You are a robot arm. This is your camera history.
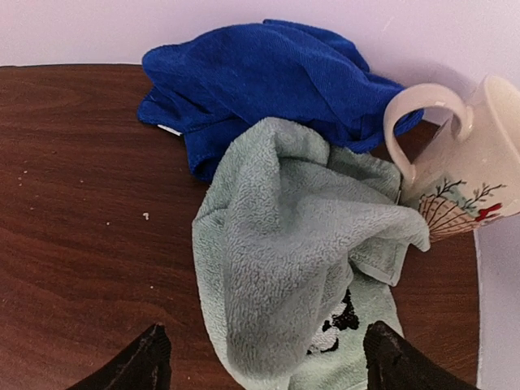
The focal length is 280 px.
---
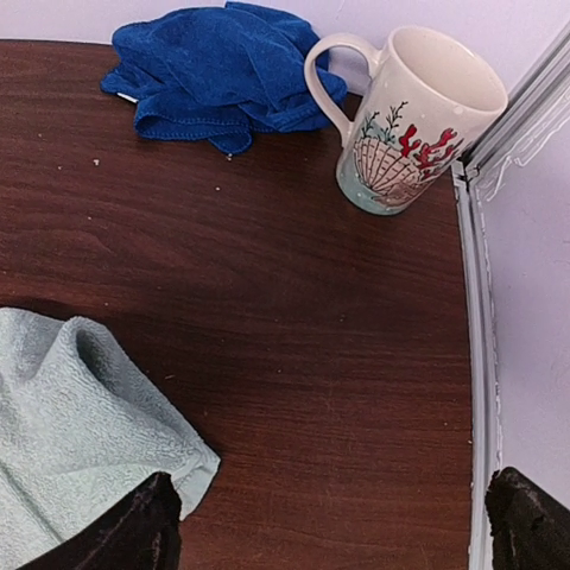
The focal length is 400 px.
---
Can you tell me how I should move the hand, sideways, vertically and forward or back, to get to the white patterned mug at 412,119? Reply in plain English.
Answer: Roughly 2.0 inches to the right, 3.4 inches up and 7.8 inches forward.
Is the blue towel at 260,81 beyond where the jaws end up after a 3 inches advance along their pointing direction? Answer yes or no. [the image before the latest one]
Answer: Yes.
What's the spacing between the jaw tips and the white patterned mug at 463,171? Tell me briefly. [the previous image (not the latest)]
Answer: 5.8 inches.
